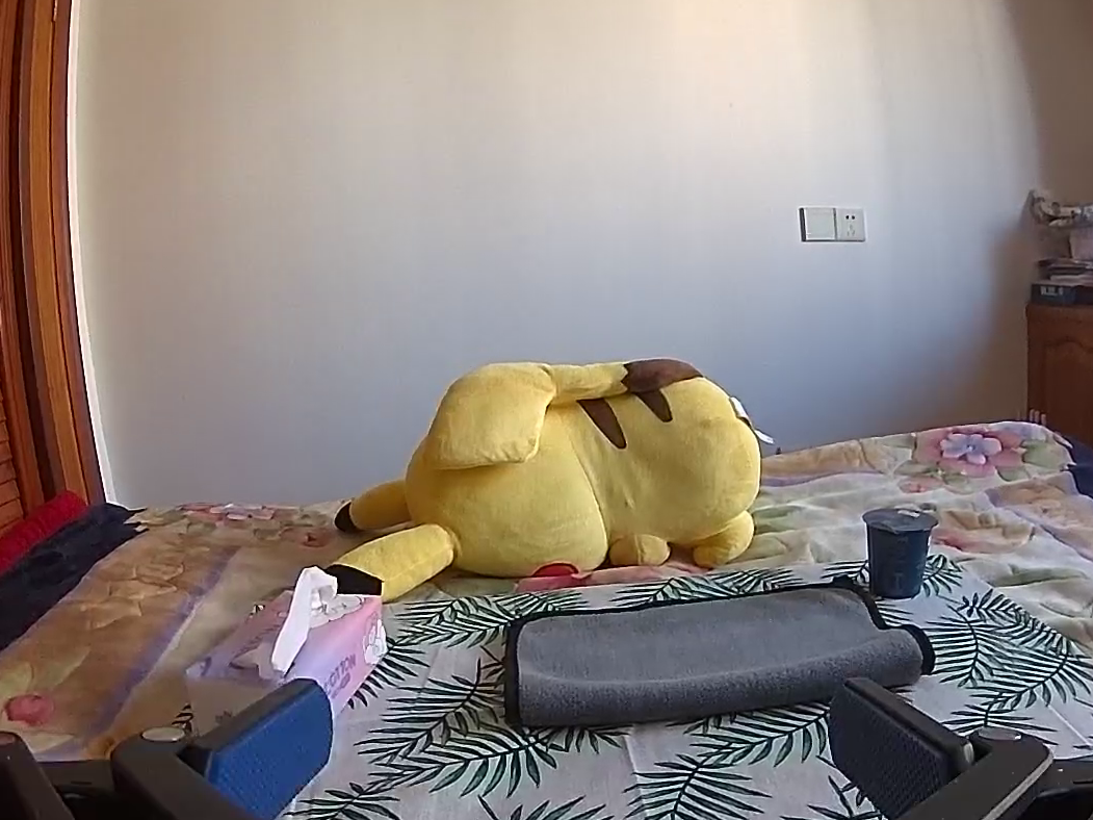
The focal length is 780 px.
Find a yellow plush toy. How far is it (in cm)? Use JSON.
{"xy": [540, 464], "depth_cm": 79.1}
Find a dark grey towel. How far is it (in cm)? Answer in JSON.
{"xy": [754, 642], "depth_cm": 56.9}
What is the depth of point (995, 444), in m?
1.089
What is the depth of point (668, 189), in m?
1.722
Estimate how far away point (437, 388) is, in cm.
181.9
